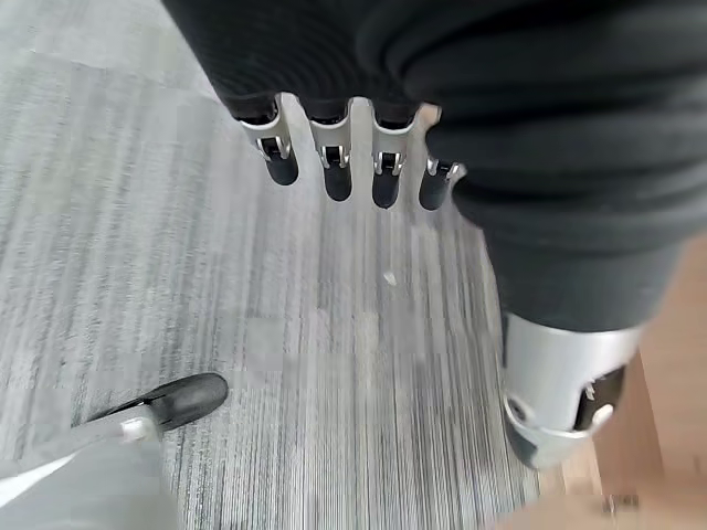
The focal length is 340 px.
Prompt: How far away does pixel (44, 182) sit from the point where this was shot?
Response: 53.2 cm.

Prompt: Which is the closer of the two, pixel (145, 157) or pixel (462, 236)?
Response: Pixel (145, 157).

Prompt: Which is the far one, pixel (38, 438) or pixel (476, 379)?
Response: Pixel (476, 379).

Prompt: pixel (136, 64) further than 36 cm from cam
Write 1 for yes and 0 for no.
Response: 1

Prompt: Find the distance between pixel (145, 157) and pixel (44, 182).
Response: 14.8 cm.

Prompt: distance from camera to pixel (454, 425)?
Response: 70.4 cm.

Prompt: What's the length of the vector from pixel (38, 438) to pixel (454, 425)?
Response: 66.8 cm.

